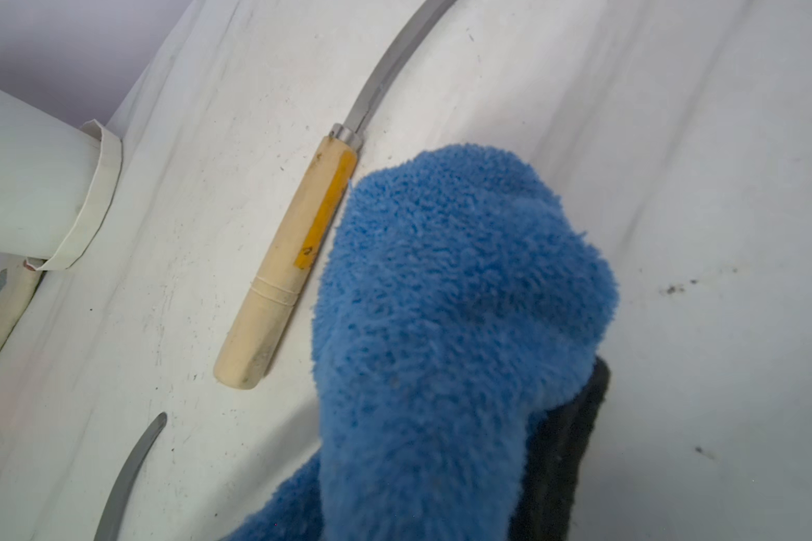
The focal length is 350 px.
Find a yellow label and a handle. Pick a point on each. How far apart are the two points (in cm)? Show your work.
Yellow label: pixel (348, 159), depth ≈ 18.5 cm
Handle: pixel (265, 311), depth ≈ 17.5 cm
Gap across the image ≈ 8.4 cm
Depth gap = 18.5 - 17.5 = 1.0 cm
Distance = √(gap across the image² + depth gap²) = √(8.4² + 1.0²) = 8.5 cm
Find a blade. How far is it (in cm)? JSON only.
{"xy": [380, 85], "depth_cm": 19.4}
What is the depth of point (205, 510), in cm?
18.4
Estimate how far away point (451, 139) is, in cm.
16.7
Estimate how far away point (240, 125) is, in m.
0.27
